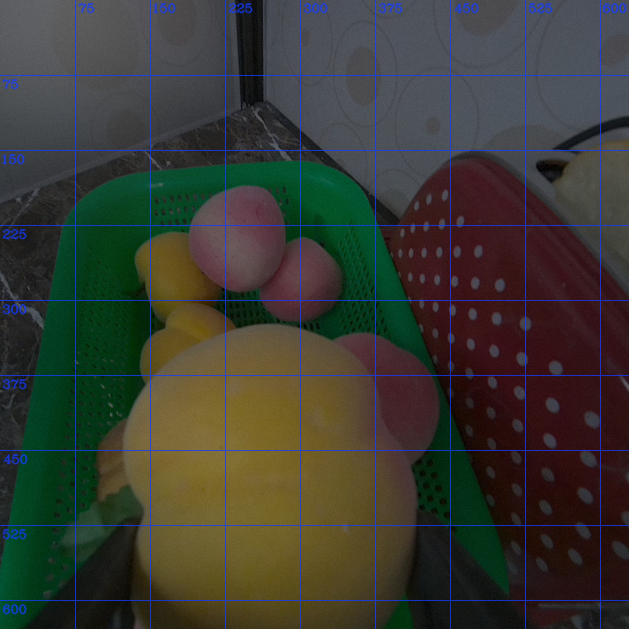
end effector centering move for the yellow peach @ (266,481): Left: 0.00m, up: 0.03m.
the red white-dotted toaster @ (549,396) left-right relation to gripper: Right.
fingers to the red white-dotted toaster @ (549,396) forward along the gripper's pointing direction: 0.08m.
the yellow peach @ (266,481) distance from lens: 0.07m.
